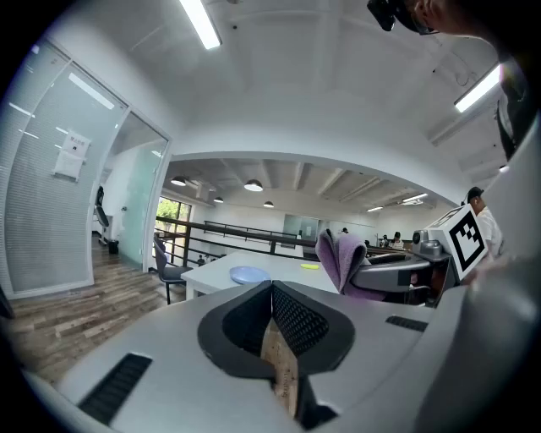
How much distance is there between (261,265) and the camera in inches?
41.76

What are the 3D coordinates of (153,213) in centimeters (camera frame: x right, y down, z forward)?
(-207.4, -7.8, 179.7)

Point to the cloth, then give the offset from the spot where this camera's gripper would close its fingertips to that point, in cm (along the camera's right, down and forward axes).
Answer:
[343,260], offset (7.9, -0.2, 2.5)

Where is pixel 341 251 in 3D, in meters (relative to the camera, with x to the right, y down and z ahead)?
(0.087, 0.041, 0.141)

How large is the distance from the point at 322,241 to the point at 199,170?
23.119ft

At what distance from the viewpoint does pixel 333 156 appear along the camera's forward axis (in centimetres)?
168.7

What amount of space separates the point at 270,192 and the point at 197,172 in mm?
4004

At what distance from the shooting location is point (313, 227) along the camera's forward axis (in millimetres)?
6754

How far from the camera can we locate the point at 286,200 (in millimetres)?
6842

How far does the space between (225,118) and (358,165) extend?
2489mm

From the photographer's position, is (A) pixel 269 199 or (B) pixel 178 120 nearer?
(B) pixel 178 120

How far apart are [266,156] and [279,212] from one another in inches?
196.84

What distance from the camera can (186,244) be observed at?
73.24 inches

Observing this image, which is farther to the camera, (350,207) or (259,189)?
(350,207)

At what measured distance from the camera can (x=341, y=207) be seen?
6.41m

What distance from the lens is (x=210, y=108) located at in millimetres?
2096

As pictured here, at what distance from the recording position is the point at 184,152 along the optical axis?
6.549 ft

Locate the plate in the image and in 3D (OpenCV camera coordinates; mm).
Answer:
(249, 275), at (-133, 375, 784)

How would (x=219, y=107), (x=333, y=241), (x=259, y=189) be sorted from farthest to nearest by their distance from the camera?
(x=259, y=189) → (x=219, y=107) → (x=333, y=241)
